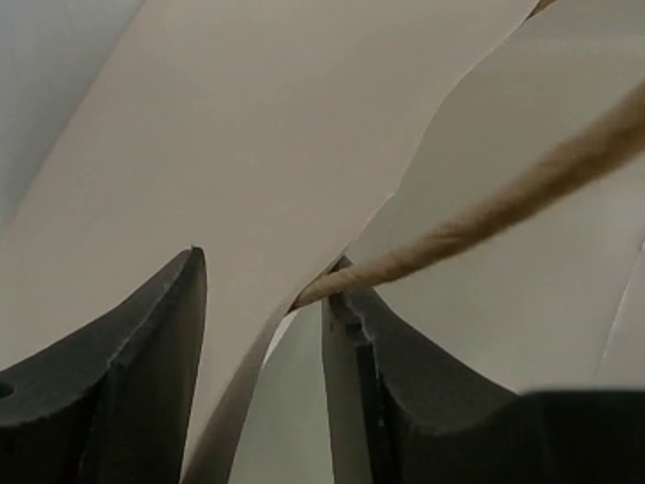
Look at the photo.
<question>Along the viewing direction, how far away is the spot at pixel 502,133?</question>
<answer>340mm.</answer>
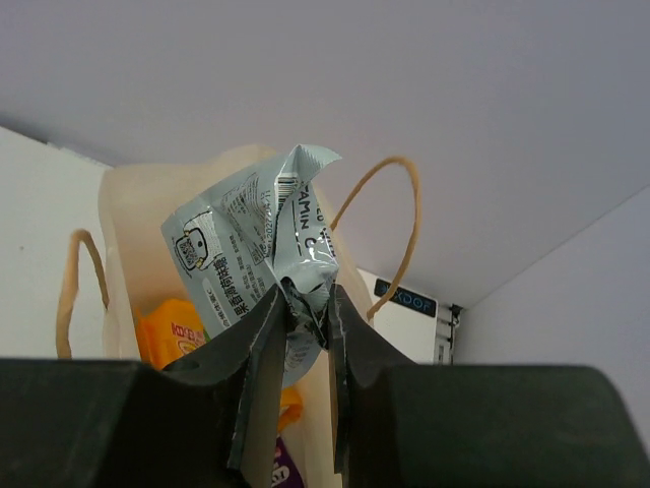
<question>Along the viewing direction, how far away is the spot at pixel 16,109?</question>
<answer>578mm.</answer>
